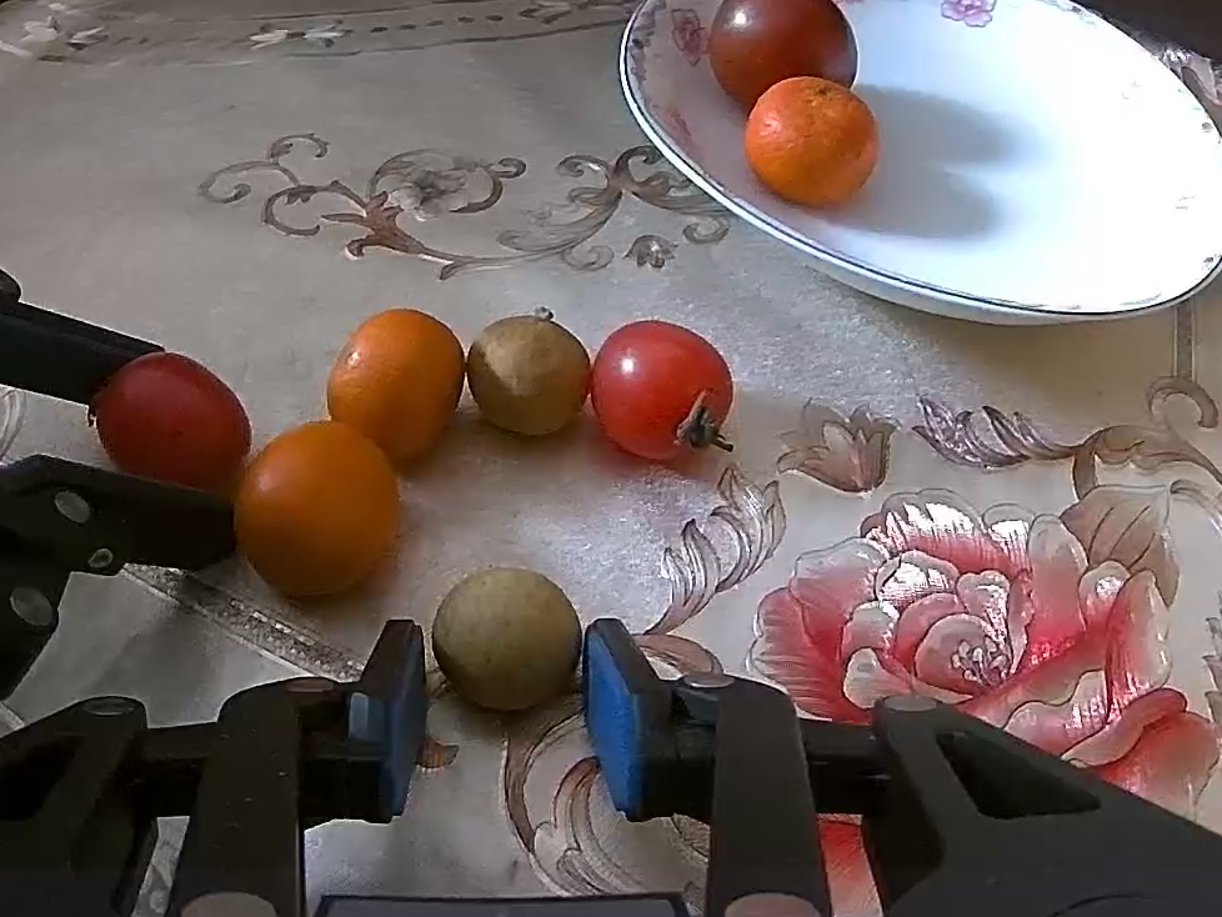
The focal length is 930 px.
Question: Measuring horizontal pixel position from the image's left edge, is the round brown fruit at (526, 365) farther from that edge than the dark tomato at (776, 26)?
Answer: No

Question: Taking error as where the robot ended minus where it should be, in image x increasing rightward: if it should be at the round brown fruit at (526, 365) but ended at the dark tomato at (776, 26), is the error positive or negative?
Answer: Positive

